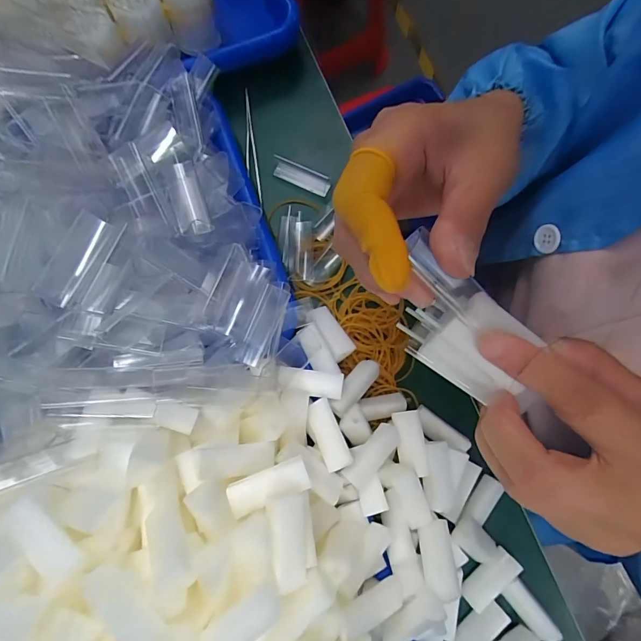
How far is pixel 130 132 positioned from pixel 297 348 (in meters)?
0.203

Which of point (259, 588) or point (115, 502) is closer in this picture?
point (259, 588)

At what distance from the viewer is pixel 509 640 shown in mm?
262

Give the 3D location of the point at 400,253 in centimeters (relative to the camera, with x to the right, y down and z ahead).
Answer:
(3.3, -2.7, 15.9)

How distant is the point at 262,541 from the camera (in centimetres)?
19.5

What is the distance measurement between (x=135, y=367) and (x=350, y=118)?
1.890 feet

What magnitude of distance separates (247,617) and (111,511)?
3.57 inches

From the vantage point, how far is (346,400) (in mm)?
267

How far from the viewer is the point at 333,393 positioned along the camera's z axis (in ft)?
0.875

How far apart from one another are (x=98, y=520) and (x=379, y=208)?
0.211m

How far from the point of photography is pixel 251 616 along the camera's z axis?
7.13 inches

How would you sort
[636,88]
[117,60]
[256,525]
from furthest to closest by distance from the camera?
1. [117,60]
2. [636,88]
3. [256,525]

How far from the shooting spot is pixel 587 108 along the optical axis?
26.2cm

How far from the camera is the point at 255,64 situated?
367 millimetres

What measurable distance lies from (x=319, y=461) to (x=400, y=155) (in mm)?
188

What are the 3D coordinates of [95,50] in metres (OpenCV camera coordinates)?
(-0.177, -0.213, 0.318)

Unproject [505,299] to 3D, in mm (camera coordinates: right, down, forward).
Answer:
(168, -19, 348)

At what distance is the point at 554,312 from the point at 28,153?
0.366 metres

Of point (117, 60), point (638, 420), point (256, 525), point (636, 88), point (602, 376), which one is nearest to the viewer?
point (638, 420)

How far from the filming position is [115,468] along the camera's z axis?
220 millimetres

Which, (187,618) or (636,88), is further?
(636,88)

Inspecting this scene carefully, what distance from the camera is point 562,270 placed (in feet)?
0.869

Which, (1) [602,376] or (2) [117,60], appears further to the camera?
(2) [117,60]
